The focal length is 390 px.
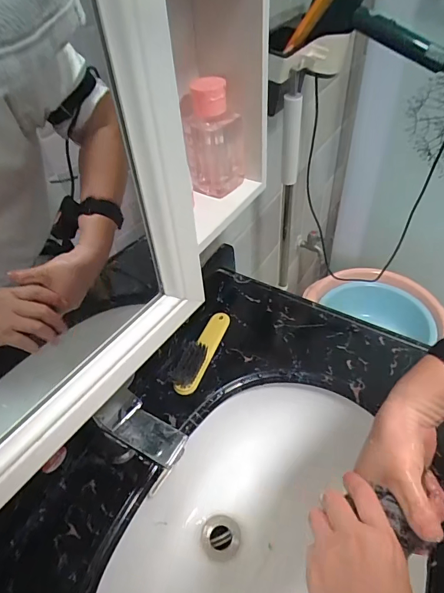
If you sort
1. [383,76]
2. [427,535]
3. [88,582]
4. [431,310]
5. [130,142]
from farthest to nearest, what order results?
[431,310], [383,76], [88,582], [427,535], [130,142]

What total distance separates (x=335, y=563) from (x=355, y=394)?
327 millimetres

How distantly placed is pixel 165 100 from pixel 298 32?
43.3cm

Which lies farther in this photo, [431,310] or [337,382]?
[431,310]

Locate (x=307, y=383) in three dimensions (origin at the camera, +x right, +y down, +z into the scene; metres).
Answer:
(0.135, 0.137, 0.618)

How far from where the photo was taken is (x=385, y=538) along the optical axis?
29.6 cm

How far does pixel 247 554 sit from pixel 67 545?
0.871 ft

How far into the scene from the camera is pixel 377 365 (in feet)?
2.052

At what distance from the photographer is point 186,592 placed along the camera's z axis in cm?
53.8

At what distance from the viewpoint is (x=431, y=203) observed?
3.566 ft

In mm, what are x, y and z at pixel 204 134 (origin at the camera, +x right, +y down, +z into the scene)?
(-22, -199, 482)

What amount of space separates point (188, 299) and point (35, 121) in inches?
14.20

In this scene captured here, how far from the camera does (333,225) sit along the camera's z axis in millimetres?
1383

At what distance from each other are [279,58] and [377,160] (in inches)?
28.22

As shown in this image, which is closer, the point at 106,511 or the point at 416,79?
the point at 106,511

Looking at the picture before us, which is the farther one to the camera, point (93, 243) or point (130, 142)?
point (93, 243)

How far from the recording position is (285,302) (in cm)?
72.1

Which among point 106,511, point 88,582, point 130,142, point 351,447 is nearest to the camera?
point 130,142

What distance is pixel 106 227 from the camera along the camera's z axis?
1.879 ft

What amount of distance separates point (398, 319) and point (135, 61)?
1154 millimetres

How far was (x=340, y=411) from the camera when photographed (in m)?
0.629

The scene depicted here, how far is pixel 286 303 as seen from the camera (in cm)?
72.0

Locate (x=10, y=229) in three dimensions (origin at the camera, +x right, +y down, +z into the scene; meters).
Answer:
(-0.315, -0.101, 0.586)
